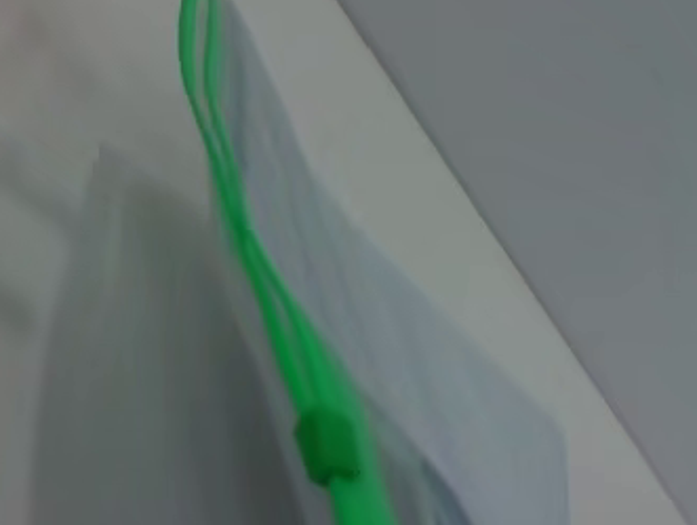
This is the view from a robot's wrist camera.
Query: Please tell me the depth of the surface at (510, 370) as seen from the camera.
1: 0.465m
2: 0.692m
Result: 1
Query: Please report the distance between the lens and the surface at (634, 226).
1: 4.120m
2: 2.027m
3: 0.491m
4: 0.998m
Result: 3
Query: Please verify whether the lens is less than 1m from the surface at (609, 329).
1: Yes
2: No
Result: 1
